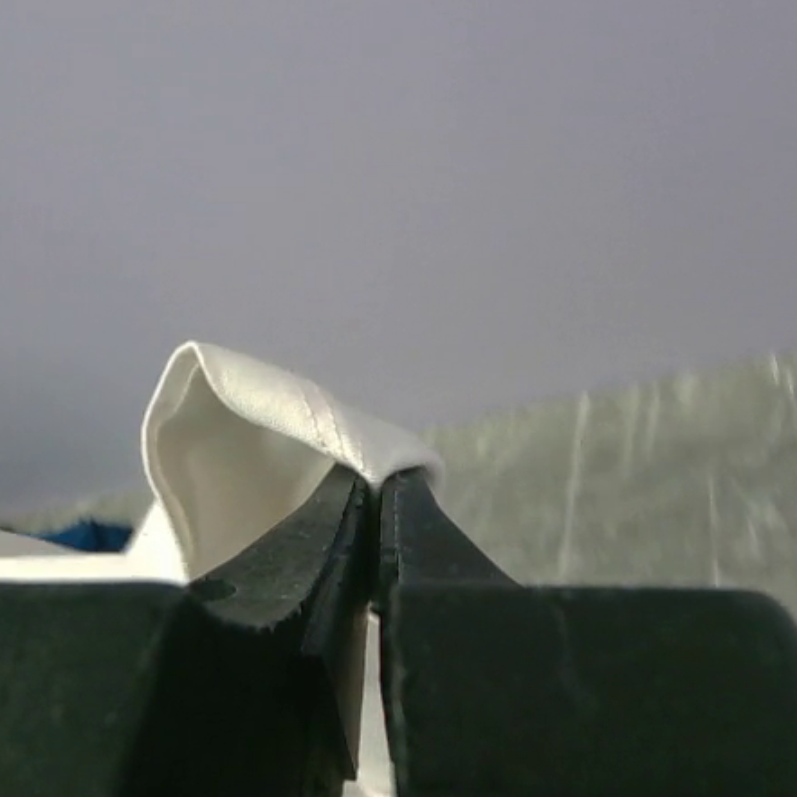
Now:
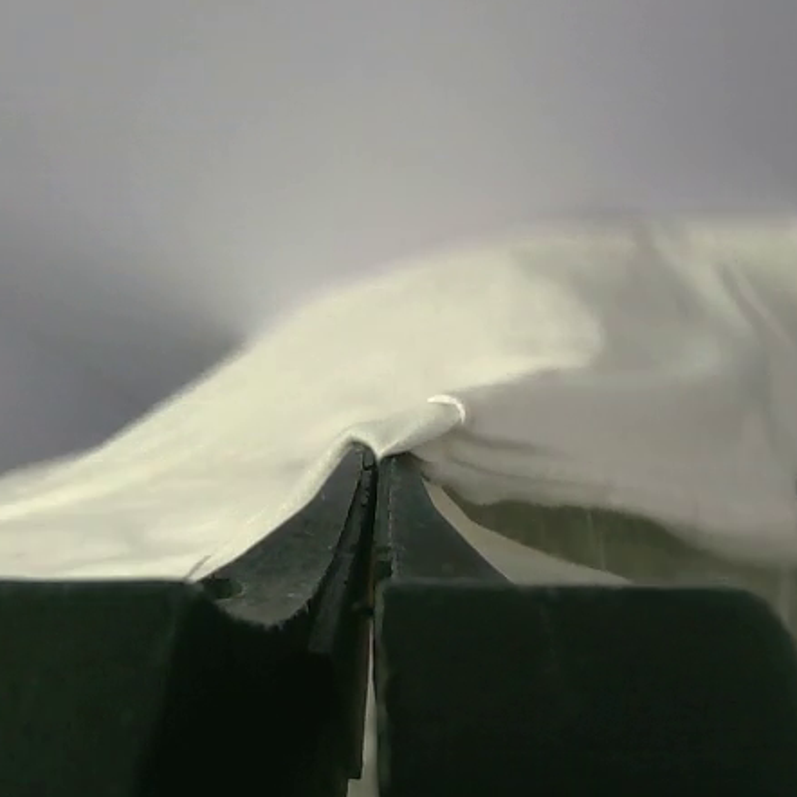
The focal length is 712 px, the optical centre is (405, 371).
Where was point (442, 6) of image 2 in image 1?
[233, 62]
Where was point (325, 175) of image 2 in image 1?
[73, 218]
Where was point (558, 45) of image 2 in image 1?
[361, 123]
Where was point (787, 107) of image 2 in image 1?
[574, 208]
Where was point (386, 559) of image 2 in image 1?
on the gripper
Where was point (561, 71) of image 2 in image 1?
[363, 147]
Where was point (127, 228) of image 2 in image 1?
out of view
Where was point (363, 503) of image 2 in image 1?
on the gripper
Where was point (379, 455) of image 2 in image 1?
on the gripper
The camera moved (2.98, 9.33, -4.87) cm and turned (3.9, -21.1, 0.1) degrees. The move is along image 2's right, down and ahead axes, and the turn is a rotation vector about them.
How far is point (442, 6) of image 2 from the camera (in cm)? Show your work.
In image 1: (233, 62)
Lens distortion: small
Without the rotation = (233, 62) rotated by (-3.9, 21.1, -0.1) degrees = (500, 124)
Parallax in y = 124 - 6 = 118 px
Pixels from centre = 124 - 371 = -247 px
Depth = (focal length × move down - pixels from centre × move ahead) / parallax = (712 × 9.33 - (-247) × (-4.87)) / 118 = (6642.96 - 1202.89) / 118 = 5440.07 / 118 = 46.1 cm
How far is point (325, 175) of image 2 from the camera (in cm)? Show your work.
In image 1: (73, 218)
Lens distortion: small
Without the rotation = (73, 218) rotated by (-3.9, 21.1, -0.1) degrees = (358, 280)
Parallax in y = 280 - 175 = 105 px
Pixels from centre = 280 - 371 = -91 px
Depth = (focal length × move down - pixels from centre × move ahead) / parallax = (712 × 9.33 - (-91) × (-4.87)) / 105 = (6642.96 - 443.17) / 105 = 6199.79 / 105 = 59.0 cm
